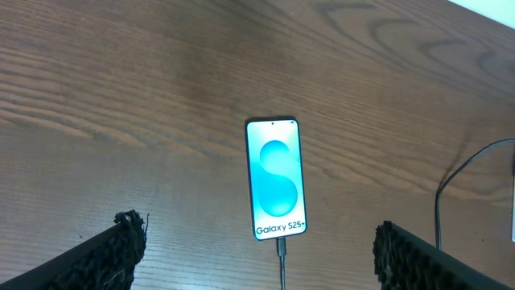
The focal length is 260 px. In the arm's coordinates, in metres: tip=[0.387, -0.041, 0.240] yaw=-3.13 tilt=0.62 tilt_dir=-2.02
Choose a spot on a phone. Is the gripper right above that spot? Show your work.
Phone: at (272, 132)
Going straight down, the gripper lands at: (199, 187)
Offset right in the picture ≈ 0.093 m
Offset up in the picture ≈ 0.074 m
Picture right, in the arm's axes = (cos(yaw), sin(yaw)) = (cos(-3.13), sin(-3.13)) = (-1.000, -0.012)
Picture up, in the arm's axes = (-sin(yaw), cos(yaw)) = (0.012, -1.000)
Move = offset right · picture right + offset up · picture up = 0.093 · (-1.000, -0.012) + 0.074 · (0.012, -1.000) = (-0.092, -0.075) m
New position = tip + move = (0.387, -0.041) + (-0.092, -0.075) = (0.295, -0.116) m
Length of the move = √((-0.092)² + (-0.075)²) = 0.119 m
Lined up (within 0.02 m)? 0.119 ≥ 0.02, so no
